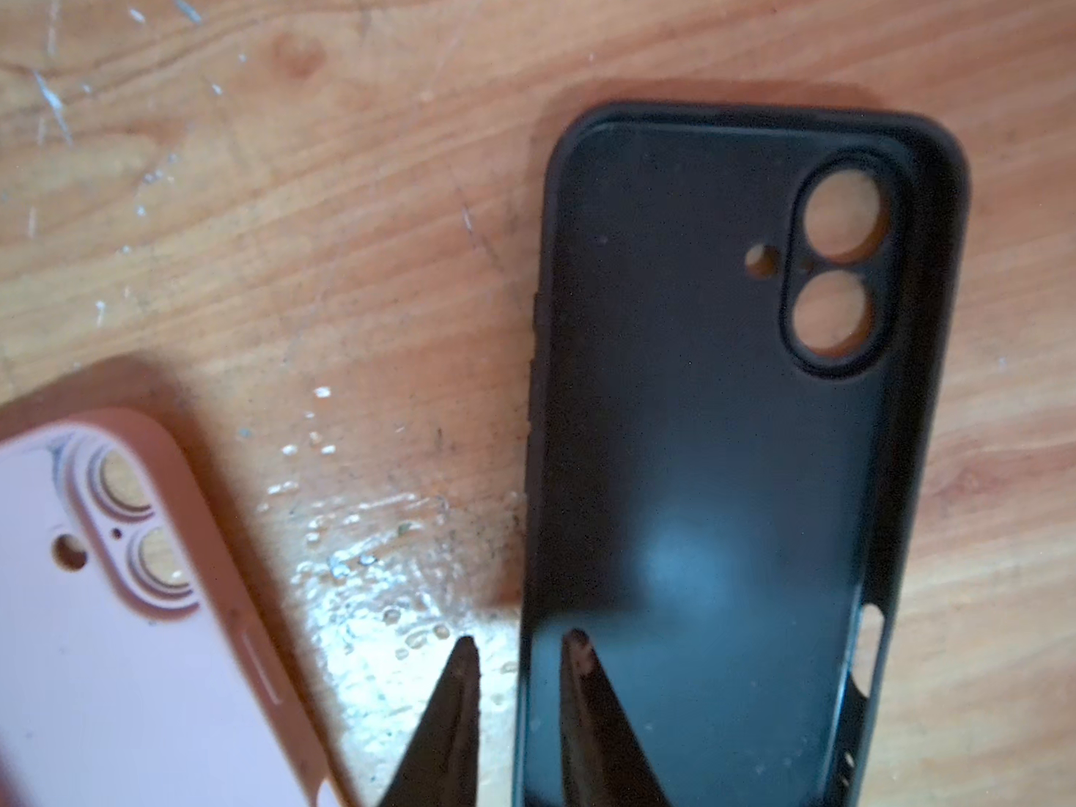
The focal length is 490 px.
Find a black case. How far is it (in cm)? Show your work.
Pixel: (709, 448)
Edges: (526, 462), (920, 482)
Apparent size = sqrt((920 - 526)^2 + (482 - 462)^2) = 395 px
Actual size ≈ 8.2 cm
Distance = focal length * actual size / apparent size = 490 * 8.2 / 395 = 10.2 cm
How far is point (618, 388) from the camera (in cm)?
10.1
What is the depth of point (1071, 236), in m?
0.100
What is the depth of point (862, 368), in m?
0.102
